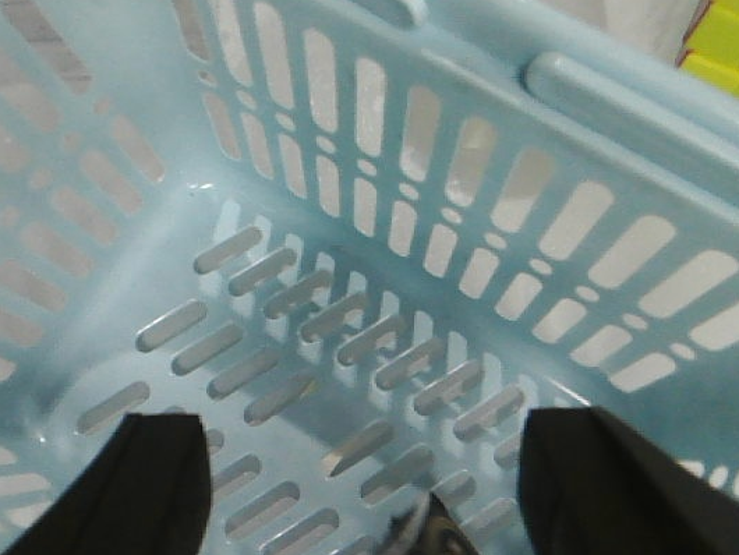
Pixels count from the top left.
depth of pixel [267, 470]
31.8 cm.
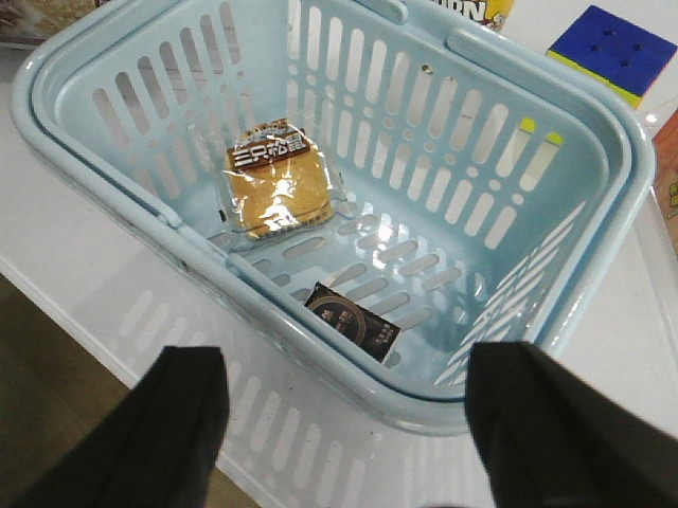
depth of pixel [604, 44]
46.4 cm.
